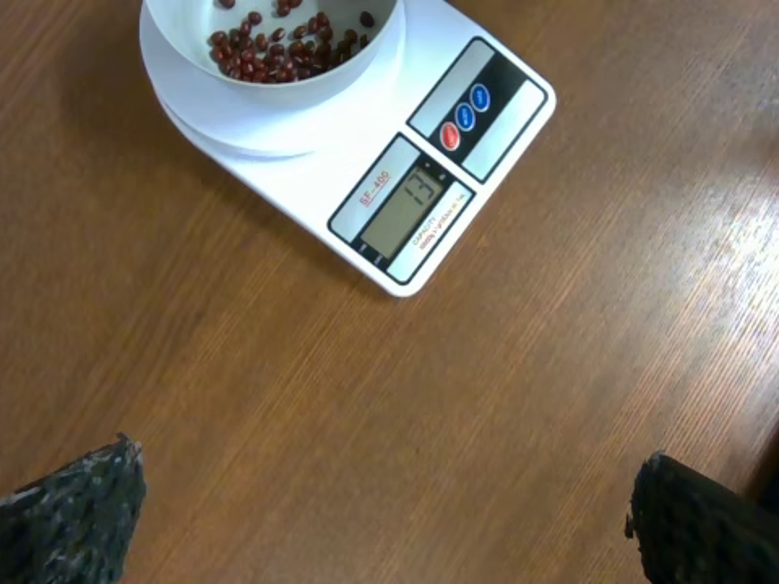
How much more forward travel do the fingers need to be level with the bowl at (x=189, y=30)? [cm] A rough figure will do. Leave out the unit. 22
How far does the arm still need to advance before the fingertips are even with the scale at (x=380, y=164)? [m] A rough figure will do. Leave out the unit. 0.22
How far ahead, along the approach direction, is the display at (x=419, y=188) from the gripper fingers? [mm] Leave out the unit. 219
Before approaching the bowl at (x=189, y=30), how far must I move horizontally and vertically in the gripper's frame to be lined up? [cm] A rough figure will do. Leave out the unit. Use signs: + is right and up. -10, 8
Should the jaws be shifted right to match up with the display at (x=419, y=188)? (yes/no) yes
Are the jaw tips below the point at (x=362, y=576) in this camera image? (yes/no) no
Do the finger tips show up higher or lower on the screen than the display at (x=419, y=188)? lower
